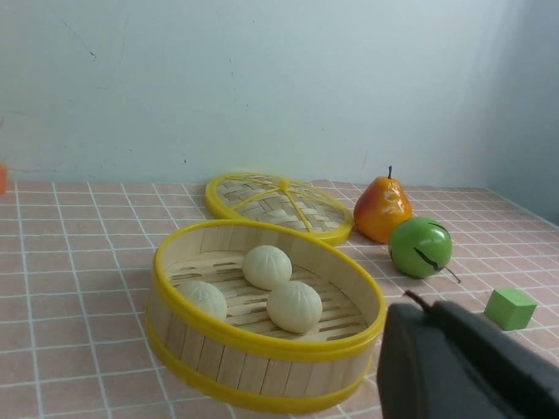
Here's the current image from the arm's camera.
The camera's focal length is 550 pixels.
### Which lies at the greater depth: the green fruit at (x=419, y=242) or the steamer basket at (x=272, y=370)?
the green fruit

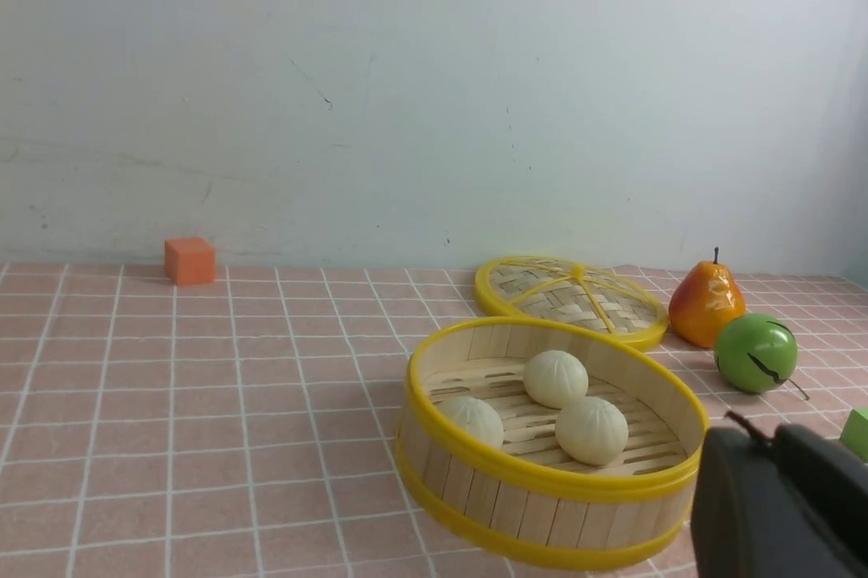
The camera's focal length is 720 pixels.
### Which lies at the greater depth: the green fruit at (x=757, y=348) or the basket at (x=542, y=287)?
the basket

